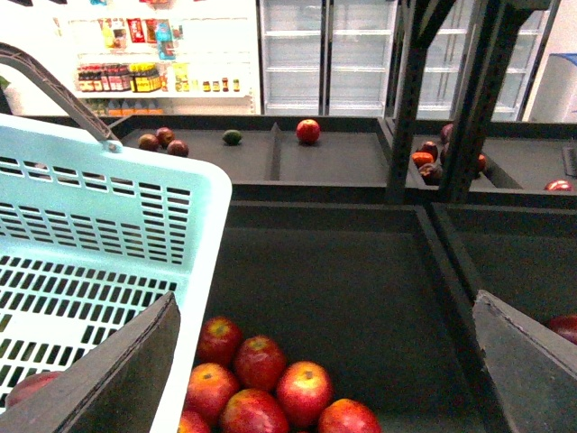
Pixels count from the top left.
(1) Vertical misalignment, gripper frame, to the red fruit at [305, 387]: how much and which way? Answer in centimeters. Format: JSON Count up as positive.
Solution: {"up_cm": -36.0}
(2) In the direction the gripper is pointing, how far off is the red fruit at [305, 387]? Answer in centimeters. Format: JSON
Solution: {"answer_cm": 22.5}
